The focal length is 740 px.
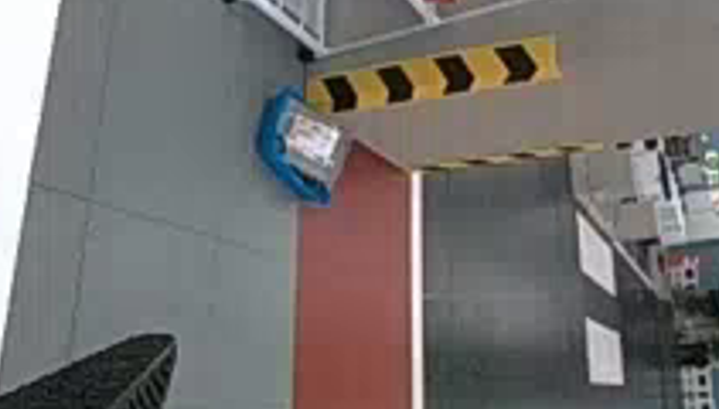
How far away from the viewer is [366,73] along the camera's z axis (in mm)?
2260

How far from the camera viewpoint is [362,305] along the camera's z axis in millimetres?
2593

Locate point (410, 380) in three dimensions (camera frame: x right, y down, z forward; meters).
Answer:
(0.205, 0.667, 2.881)

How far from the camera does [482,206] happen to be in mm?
3984

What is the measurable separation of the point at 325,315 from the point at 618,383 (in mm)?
5886

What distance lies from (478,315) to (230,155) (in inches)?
82.57

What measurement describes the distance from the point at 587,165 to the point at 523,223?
2.438m

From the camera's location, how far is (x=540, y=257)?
506.1 centimetres

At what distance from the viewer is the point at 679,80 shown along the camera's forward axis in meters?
2.078

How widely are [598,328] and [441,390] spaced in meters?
4.012

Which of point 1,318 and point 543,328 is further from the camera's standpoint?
point 543,328

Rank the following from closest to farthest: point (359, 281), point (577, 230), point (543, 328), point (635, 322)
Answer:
point (359, 281), point (543, 328), point (577, 230), point (635, 322)

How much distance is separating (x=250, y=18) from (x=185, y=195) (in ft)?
1.993

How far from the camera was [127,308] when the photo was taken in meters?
1.628

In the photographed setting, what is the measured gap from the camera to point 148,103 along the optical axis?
1.738 m

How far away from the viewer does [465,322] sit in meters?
3.545

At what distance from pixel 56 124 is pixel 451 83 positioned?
1094 mm

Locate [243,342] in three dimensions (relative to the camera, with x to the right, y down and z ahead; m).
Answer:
(-0.284, 0.347, 1.966)

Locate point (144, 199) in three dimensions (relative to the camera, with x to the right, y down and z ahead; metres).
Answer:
(-0.461, -0.015, 1.703)

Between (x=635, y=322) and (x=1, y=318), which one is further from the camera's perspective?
(x=635, y=322)

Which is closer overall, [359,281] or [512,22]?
[512,22]

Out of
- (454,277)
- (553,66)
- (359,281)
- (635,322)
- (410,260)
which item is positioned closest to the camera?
(553,66)

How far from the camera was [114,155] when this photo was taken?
5.359 feet
